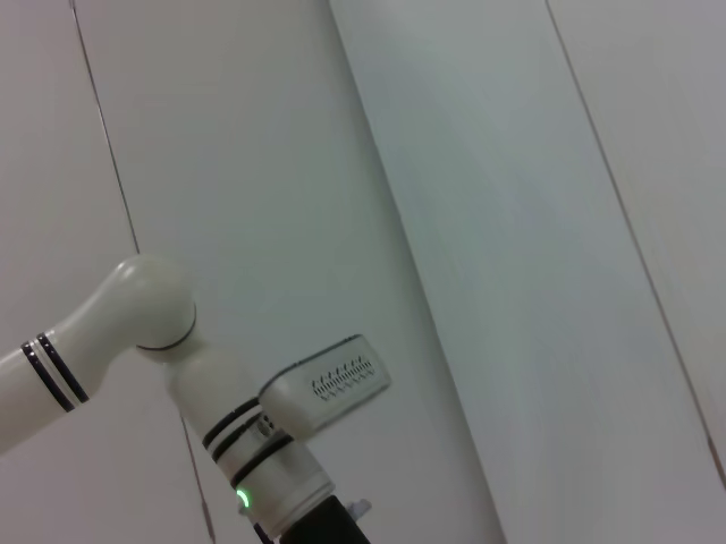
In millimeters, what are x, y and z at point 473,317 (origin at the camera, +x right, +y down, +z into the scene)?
(130, 56, 866)

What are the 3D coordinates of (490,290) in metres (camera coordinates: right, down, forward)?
(0.142, 0.020, 0.814)

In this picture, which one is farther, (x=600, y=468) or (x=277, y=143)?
(x=277, y=143)

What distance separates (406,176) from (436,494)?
17.33 inches

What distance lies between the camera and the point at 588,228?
640 millimetres

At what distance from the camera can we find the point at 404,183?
3.075 ft

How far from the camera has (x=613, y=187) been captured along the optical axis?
1.962 ft

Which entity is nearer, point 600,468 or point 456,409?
point 600,468

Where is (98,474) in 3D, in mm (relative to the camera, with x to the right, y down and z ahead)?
(-319, 235, 812)

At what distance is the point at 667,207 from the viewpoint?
0.553m

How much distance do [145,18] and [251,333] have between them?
425mm

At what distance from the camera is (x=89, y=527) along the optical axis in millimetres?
795

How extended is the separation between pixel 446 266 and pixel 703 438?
384 millimetres

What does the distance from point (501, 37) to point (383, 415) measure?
1.709 ft

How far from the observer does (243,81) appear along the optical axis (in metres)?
0.927

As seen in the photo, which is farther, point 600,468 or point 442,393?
point 442,393

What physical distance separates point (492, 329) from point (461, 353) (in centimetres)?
10.1

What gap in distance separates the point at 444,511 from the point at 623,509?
1.012ft

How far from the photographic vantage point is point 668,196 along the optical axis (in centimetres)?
54.9

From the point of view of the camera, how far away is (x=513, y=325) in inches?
31.22

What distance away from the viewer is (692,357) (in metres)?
0.570
